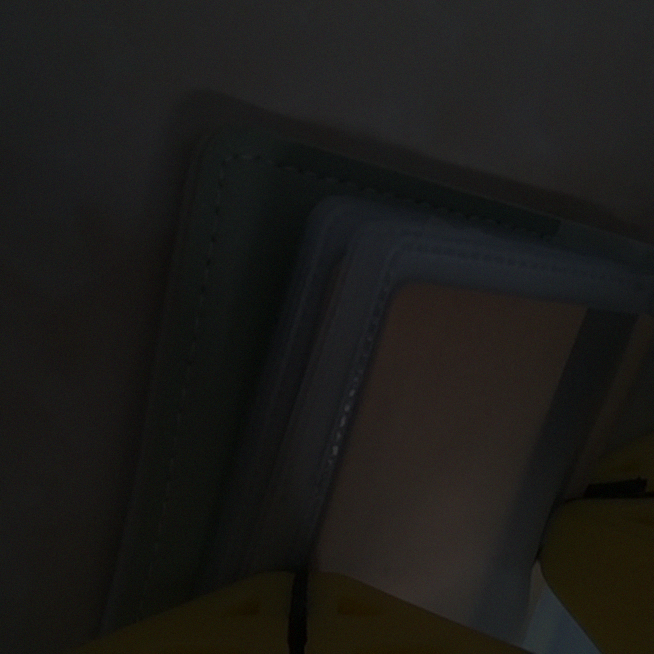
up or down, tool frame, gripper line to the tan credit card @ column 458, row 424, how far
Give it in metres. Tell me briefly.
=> 0.023 m up in the tool frame.
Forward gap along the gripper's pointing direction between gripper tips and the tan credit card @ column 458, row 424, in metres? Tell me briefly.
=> About 0.011 m.
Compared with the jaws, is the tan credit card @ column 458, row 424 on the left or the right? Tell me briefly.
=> Confirmed: right.
